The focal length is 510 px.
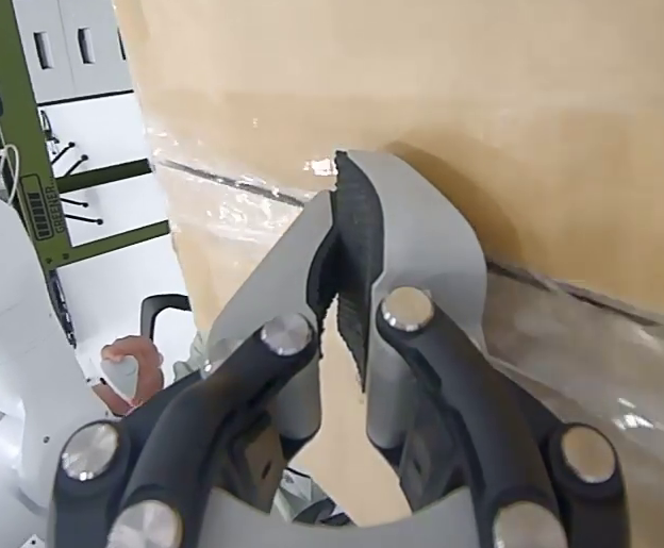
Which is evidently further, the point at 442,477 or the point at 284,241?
the point at 284,241

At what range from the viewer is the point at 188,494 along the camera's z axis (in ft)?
0.221

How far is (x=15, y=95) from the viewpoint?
67.1 centimetres

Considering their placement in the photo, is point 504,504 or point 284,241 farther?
point 284,241

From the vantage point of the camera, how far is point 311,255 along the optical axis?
0.350 feet

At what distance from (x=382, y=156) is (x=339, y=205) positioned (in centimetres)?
1.5

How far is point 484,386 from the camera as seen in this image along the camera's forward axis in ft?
0.255

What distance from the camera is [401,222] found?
0.317 ft

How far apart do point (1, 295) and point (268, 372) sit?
18.09 inches

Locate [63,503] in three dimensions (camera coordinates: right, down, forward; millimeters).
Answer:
(-35, 29, 71)

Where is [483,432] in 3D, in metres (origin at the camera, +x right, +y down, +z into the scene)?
(0.020, 0.022, 0.072)

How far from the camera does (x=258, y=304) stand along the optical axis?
98mm

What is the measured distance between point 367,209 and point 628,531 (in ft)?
0.219

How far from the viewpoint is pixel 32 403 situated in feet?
1.616

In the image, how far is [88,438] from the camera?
0.077 m

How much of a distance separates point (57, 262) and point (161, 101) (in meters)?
0.725

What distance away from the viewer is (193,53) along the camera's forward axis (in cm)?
15.9

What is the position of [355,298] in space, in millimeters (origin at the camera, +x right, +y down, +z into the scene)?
(4, 5, 113)

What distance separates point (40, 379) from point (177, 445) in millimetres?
496

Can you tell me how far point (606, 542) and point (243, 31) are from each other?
0.134m
